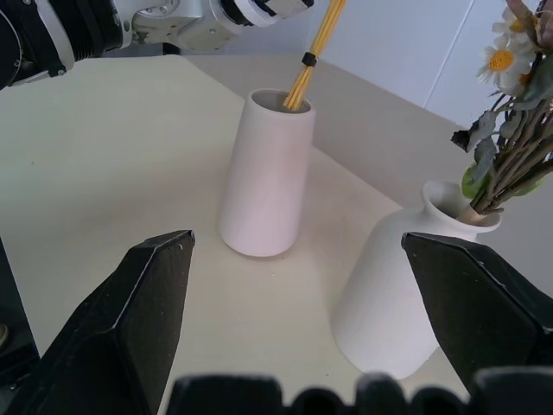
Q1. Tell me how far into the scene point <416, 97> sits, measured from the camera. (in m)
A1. It's 0.755 metres away.

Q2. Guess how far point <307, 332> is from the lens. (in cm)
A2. It's roughly 28.2 centimetres from the lens.

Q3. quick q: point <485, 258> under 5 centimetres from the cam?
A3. Nope.

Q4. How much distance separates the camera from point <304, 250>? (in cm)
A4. 35.8 centimetres, roughly.

